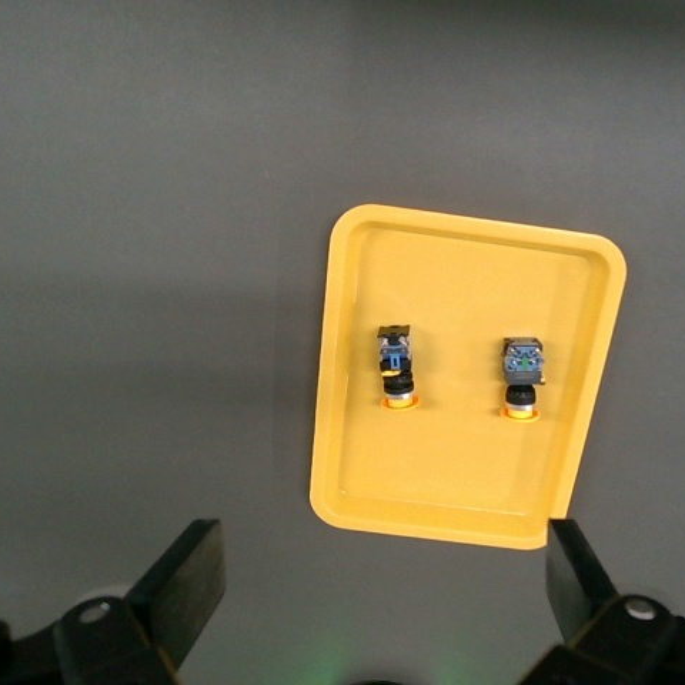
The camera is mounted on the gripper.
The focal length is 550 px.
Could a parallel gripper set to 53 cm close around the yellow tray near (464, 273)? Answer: Yep
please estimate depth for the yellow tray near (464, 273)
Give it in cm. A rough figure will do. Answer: 52 cm
